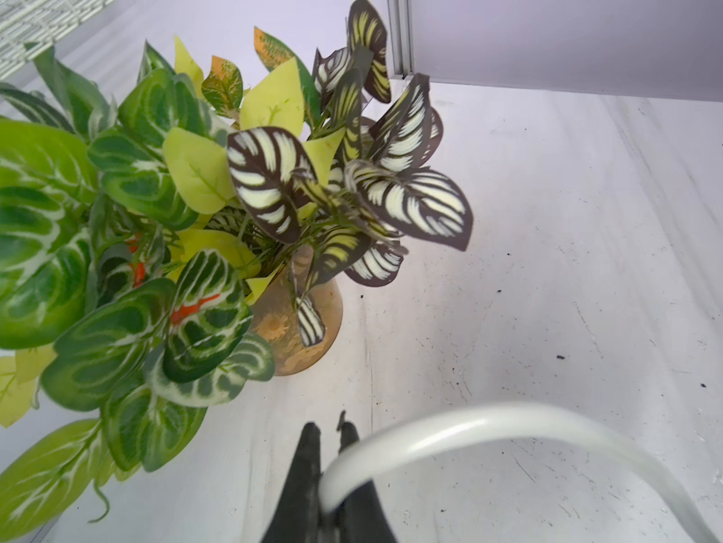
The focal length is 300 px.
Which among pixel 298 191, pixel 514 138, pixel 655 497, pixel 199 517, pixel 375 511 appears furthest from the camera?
pixel 514 138

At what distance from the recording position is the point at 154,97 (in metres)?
0.129

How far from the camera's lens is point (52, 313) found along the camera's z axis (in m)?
0.104

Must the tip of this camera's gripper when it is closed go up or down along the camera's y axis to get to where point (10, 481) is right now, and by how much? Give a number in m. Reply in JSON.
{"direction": "down", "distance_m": 0.017}

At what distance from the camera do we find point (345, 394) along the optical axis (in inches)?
12.92

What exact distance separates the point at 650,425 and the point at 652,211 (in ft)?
0.723

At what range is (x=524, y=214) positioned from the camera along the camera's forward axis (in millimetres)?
399

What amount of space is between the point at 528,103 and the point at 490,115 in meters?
0.057

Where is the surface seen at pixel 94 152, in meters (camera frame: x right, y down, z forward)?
(-0.103, -0.043, 0.107)

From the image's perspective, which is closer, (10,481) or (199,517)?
(10,481)

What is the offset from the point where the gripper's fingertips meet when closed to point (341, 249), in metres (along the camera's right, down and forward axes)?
(0.000, -0.059, 0.038)

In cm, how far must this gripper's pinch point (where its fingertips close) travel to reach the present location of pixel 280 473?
25.9

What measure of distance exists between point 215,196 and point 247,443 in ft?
0.898

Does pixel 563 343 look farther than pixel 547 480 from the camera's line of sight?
Yes

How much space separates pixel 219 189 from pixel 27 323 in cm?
9.0

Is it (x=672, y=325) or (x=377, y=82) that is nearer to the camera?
(x=377, y=82)

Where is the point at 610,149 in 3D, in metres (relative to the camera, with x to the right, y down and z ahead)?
(0.317, -0.148, 0.424)

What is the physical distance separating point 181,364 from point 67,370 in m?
0.040

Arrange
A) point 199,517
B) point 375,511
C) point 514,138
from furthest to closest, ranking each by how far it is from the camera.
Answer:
1. point 514,138
2. point 199,517
3. point 375,511

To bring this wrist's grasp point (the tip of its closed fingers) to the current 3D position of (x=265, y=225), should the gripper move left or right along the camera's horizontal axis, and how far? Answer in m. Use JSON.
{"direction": "left", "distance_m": 0.036}

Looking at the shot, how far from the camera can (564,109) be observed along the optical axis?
475 mm

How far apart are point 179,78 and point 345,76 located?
0.286ft

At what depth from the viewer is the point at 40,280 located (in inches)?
4.03

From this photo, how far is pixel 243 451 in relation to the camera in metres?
0.317

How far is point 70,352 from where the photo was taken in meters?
0.091

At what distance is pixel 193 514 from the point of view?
0.295m

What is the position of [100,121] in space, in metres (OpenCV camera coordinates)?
(-0.107, -0.057, 0.113)
